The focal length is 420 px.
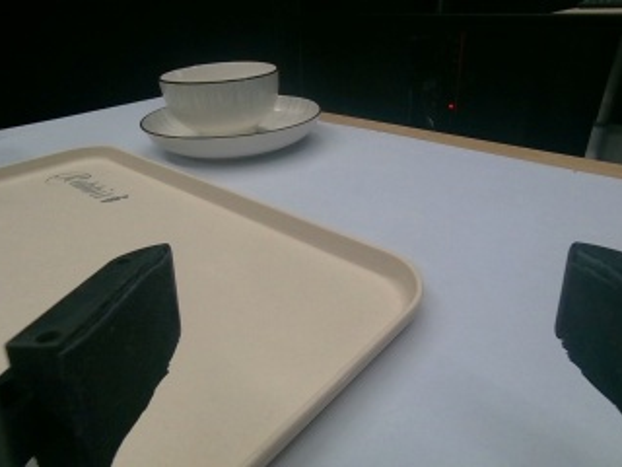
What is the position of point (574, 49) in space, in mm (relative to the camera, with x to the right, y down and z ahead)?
(758, -528, 1176)

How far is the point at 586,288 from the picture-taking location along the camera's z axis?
0.257 feet

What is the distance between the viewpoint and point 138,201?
0.320 metres

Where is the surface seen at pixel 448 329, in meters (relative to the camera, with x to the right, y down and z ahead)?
(0.062, 0.044, 0.189)

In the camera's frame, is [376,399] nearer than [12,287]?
Yes

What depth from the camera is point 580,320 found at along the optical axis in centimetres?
8.0

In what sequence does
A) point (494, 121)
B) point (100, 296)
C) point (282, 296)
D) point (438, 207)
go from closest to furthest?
point (100, 296) → point (282, 296) → point (438, 207) → point (494, 121)

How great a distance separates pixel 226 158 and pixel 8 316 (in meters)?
0.212

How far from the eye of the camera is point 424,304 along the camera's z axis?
0.673 ft

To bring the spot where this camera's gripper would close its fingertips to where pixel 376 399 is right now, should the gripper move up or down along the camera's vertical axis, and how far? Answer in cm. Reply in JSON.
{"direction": "down", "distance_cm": 5.7}

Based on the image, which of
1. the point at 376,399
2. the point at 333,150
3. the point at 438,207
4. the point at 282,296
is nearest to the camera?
the point at 376,399

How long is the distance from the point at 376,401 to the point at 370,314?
48 mm

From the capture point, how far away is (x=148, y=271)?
0.263ft

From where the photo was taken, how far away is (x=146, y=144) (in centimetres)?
44.5

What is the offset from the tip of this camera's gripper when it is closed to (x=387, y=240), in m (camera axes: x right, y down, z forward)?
(0.034, -0.002, 0.148)

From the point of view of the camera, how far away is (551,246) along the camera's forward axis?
0.806ft

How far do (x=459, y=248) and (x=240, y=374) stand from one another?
0.148 meters

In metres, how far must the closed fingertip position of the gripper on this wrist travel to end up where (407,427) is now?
0.075

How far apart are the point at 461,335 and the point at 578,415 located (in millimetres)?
52

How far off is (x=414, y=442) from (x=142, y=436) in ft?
0.309

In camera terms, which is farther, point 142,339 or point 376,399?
point 376,399

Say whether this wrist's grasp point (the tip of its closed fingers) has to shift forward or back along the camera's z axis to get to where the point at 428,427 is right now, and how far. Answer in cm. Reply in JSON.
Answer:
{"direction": "forward", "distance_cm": 3.6}

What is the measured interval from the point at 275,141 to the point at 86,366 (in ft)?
1.081

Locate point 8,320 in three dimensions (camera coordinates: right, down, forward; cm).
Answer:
(-14.5, 4.2, 20.8)

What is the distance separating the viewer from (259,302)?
0.210 metres

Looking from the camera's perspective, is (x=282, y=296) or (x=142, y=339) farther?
(x=282, y=296)

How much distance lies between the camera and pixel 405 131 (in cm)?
51.8
